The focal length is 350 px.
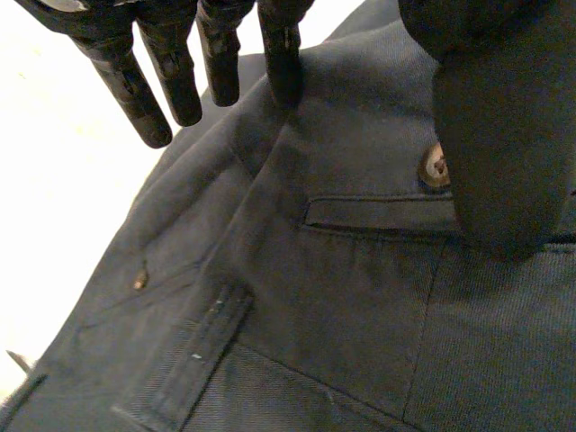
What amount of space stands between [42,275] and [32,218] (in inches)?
2.94

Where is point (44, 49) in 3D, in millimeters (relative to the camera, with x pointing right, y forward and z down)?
(-316, 453, -219)

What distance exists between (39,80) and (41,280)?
257 millimetres

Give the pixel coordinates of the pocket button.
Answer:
[435, 166]

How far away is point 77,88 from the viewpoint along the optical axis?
1.575 feet

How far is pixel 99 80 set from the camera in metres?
0.499

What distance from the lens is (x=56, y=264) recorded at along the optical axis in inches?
18.05

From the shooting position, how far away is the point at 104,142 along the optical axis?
503 millimetres

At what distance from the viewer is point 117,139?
51.5cm

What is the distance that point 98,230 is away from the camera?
495 millimetres

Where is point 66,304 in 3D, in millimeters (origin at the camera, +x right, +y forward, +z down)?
(-276, 434, 106)

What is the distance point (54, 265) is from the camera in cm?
45.7

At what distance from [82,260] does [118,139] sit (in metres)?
0.180

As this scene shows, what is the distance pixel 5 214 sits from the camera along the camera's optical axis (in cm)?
42.5

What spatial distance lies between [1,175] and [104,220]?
0.128m
